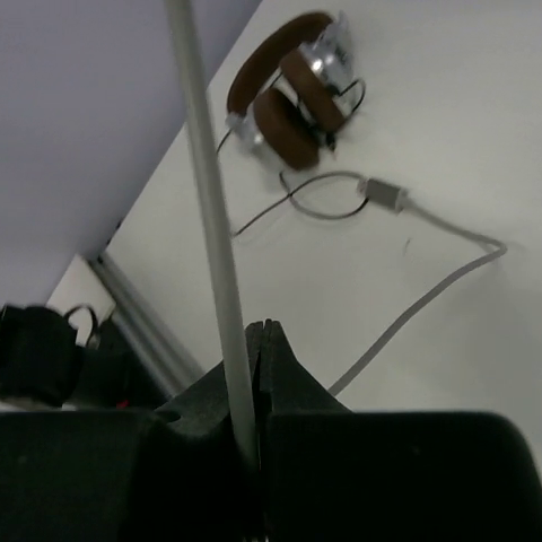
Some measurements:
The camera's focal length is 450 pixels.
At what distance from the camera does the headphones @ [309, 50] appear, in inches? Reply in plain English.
The camera is separated from the headphones @ [309, 50] by 15.1 inches.
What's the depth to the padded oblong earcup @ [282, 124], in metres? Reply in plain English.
The padded oblong earcup @ [282, 124] lies at roughly 0.381 metres from the camera.
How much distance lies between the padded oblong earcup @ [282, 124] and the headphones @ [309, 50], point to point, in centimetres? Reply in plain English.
distance from the padded oblong earcup @ [282, 124] to the headphones @ [309, 50] is roughly 7.0 centimetres
